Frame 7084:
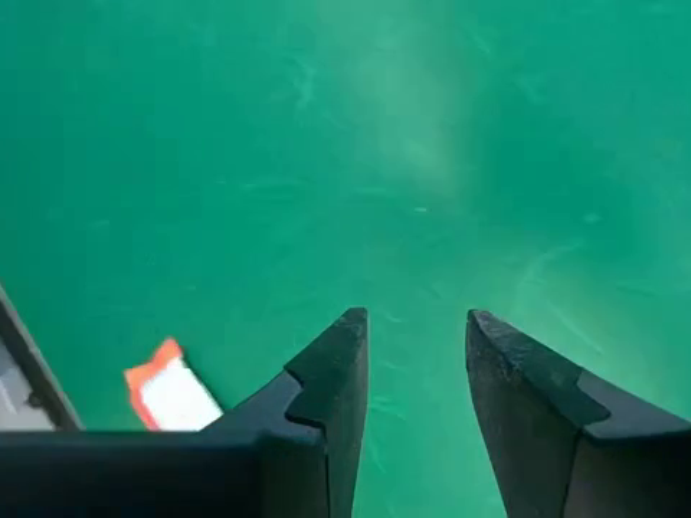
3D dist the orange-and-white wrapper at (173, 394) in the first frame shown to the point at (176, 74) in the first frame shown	16.2 cm
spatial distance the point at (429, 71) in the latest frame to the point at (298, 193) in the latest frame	7.7 cm
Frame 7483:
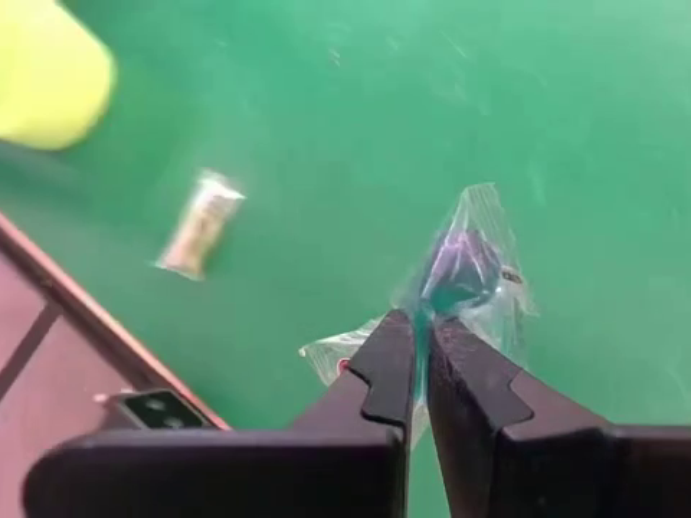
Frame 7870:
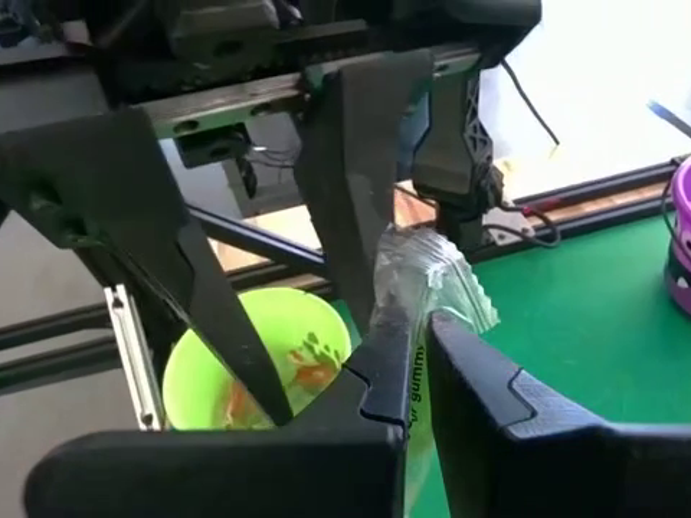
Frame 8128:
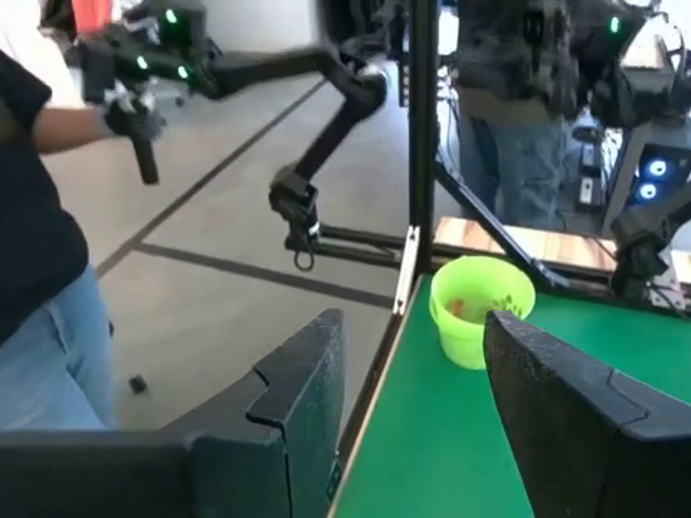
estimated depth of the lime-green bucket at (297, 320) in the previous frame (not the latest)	42.9 cm
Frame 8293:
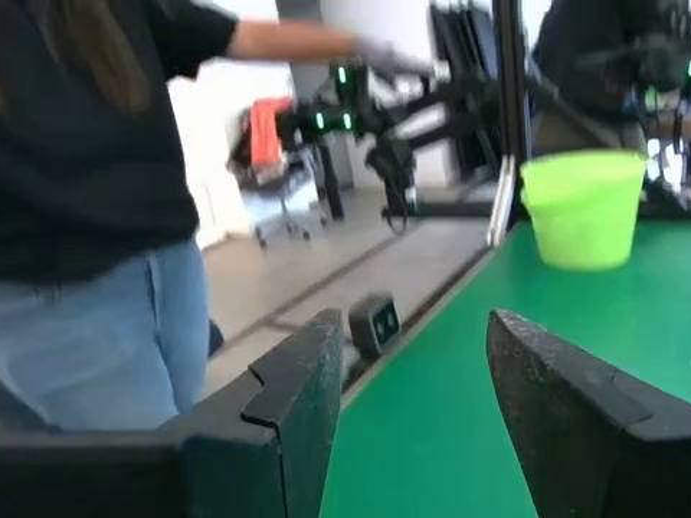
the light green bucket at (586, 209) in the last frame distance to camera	50.8 cm
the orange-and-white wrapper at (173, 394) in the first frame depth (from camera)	25.7 cm
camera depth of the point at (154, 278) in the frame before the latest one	231.3 cm
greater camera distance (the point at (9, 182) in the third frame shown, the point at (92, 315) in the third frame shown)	the point at (92, 315) in the third frame shown
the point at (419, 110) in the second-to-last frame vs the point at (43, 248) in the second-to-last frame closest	the point at (419, 110) in the second-to-last frame
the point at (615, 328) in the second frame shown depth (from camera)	23.1 cm
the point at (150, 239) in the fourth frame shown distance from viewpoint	255.8 cm
